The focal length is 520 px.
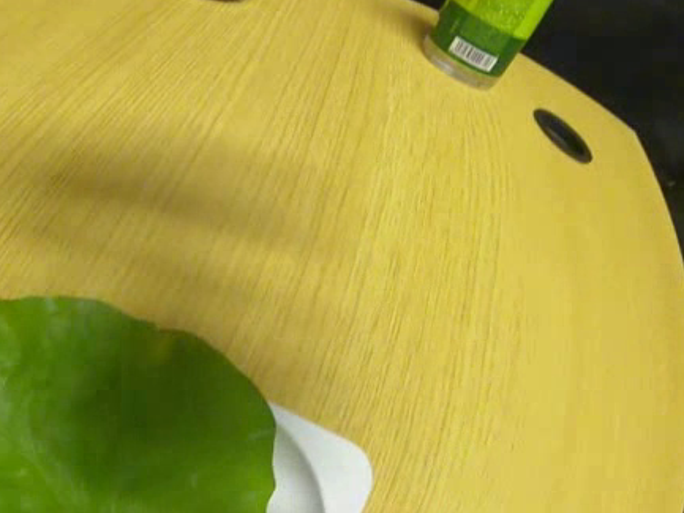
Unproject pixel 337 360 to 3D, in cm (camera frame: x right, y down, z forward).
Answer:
(-0.1, 4.4, 19.4)

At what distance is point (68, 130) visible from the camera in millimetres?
213

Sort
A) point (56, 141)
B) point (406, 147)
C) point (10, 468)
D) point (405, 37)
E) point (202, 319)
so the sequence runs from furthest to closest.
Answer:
point (405, 37), point (406, 147), point (56, 141), point (202, 319), point (10, 468)

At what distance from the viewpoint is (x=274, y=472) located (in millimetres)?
156

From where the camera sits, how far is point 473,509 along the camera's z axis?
18.4 cm

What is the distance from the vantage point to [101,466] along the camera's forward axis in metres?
0.127

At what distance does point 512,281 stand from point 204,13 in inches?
9.99

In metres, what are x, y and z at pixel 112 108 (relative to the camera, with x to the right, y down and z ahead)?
(-0.103, -0.087, 0.228)

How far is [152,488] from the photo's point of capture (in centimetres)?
12.9

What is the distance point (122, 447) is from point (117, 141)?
15.8 cm

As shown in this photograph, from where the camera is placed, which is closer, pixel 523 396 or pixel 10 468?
pixel 10 468

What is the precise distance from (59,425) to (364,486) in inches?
4.29

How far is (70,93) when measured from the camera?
8.92 inches

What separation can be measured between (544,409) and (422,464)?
7.4 centimetres

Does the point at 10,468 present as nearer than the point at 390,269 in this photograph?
Yes

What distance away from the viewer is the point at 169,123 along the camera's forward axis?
0.232 metres

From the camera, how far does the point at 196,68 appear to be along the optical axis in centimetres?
26.2
